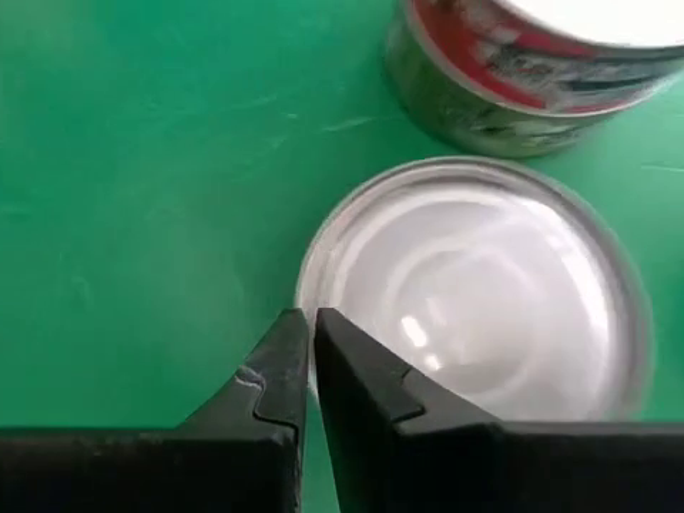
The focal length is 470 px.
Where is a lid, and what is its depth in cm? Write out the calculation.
Position in the image: (462, 258)
Opposite edges: (341, 205), (645, 361)
Size in pixels = sqrt((645 - 341)^2 + (361 - 205)^2) = 342 px
Actual size ≈ 8.8 cm
Depth = focal length * actual size / size in pixels = 470 * 8.8 / 342 = 12.1 cm
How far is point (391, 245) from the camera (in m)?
0.129
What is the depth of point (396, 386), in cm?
6.9
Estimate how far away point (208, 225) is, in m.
0.156
